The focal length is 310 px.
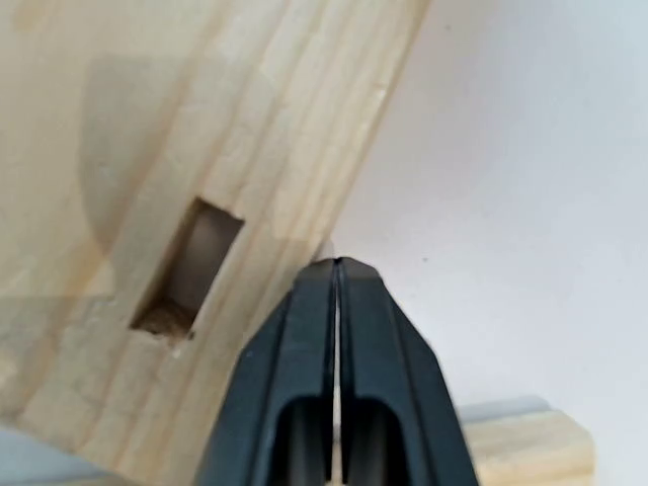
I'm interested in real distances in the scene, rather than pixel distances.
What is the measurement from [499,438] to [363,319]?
0.09 meters

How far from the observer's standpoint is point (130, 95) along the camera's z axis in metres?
0.08

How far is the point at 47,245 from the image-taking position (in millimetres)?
80

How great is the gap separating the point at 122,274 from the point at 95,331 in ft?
0.05

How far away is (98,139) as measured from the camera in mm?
80

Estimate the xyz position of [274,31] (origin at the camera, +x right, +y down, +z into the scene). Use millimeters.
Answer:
(-15, -64, 87)

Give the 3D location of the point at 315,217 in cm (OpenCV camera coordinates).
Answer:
(-0.4, -1.2, 9.1)

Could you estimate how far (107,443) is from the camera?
0.08 m

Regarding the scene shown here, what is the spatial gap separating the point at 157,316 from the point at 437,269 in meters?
0.10

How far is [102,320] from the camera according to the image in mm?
78

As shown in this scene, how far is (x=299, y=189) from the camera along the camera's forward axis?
0.294ft

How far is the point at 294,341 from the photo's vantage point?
6.1 centimetres

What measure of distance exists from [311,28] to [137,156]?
60 millimetres

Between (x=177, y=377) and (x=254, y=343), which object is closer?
(x=254, y=343)

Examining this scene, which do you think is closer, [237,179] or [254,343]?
[254,343]

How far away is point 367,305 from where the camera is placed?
68 millimetres

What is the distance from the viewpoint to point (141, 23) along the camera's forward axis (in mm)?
82

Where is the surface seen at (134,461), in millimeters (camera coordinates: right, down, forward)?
(-52, 54, 81)

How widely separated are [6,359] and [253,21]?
0.366 ft

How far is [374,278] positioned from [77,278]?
76 millimetres
